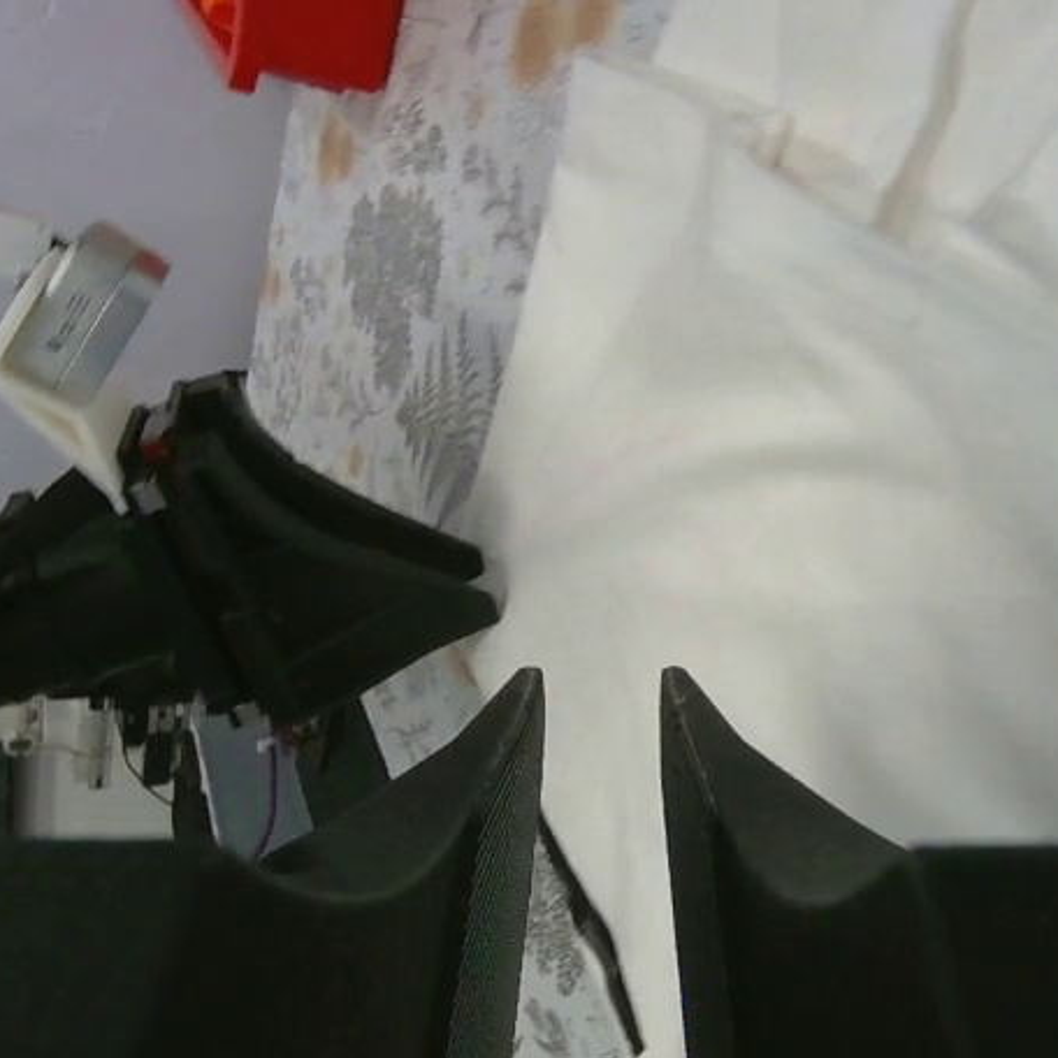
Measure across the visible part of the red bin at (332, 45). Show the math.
Actual size ≈ 9.8 cm
Opposite edges: (212, 46), (393, 46)
Size in pixels = 393 − 212 = 181 px
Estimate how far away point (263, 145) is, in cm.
68.7
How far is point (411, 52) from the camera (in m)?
0.451
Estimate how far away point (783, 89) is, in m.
0.232
